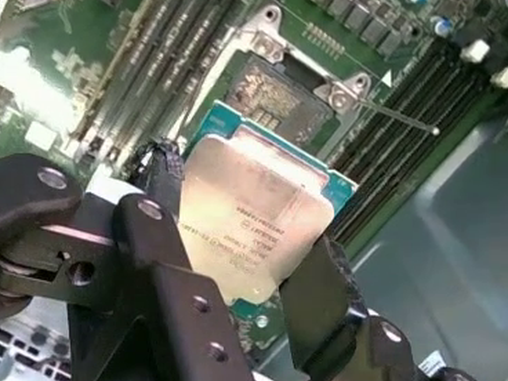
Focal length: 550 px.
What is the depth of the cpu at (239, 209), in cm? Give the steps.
Physical span ≈ 4.2 cm
Edges: (184, 174), (306, 252)
Span in pixels = √((306 - 184)² + (252 - 174)²) = 145 px
Depth = focal length · physical span / span in pixels = 550 · 4.2 / 145 = 15.9 cm
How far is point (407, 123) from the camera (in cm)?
28.0
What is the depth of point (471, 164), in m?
0.28
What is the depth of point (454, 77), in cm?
26.7
